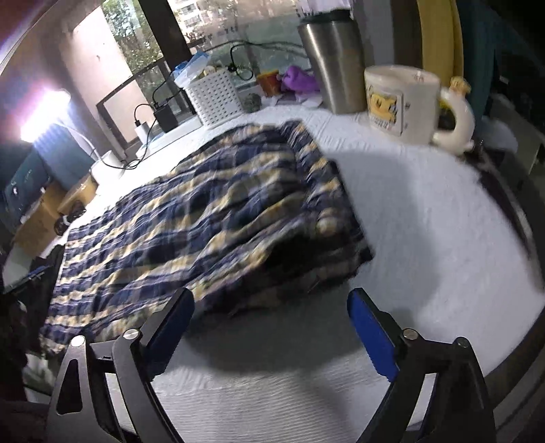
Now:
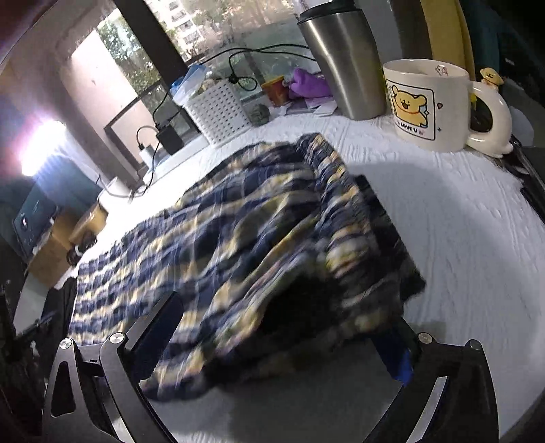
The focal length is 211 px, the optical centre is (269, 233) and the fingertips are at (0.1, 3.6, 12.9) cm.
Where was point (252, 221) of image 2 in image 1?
[243, 185]
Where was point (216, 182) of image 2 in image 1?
[208, 154]
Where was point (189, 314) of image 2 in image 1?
[181, 258]
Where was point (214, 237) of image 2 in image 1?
[206, 195]
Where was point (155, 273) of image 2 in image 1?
[150, 227]
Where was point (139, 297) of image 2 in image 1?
[134, 249]
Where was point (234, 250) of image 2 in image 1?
[225, 206]
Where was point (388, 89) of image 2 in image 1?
[367, 90]
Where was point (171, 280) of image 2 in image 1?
[166, 231]
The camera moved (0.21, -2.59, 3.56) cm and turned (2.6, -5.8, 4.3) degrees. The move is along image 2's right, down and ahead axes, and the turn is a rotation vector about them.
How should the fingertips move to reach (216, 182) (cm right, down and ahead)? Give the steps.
In image 1: (208, 154)
Lens distortion: too large to triangulate
Estimated depth: about 20.5 cm
Right of the camera: about -5.5 cm
Down from the camera: about -5.3 cm
Offset = (right, down, depth) - fingertips = (-5.5, -5.3, 20.5) - (0.1, 3.6, 12.9) = (-5.6, -8.9, 7.6) cm
Between the fingers? no
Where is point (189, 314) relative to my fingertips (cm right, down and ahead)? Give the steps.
In image 1: (181, 258)
Lens distortion: too large to triangulate
Estimated depth: about 13.5 cm
Right of the camera: about -5.7 cm
Down from the camera: about 5.7 cm
Offset = (right, down, depth) - fingertips = (-5.7, 5.7, 13.5) - (0.1, 3.6, 12.9) = (-5.8, 2.1, 0.6) cm
Between the fingers? no
